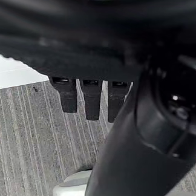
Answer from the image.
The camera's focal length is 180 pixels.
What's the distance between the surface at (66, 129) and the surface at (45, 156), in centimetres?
11.1 centimetres
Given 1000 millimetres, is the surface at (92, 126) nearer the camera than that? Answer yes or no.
Yes
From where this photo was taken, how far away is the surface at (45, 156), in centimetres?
61.4 centimetres
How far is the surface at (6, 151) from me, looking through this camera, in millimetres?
616 millimetres
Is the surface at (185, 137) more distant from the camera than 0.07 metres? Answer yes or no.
No
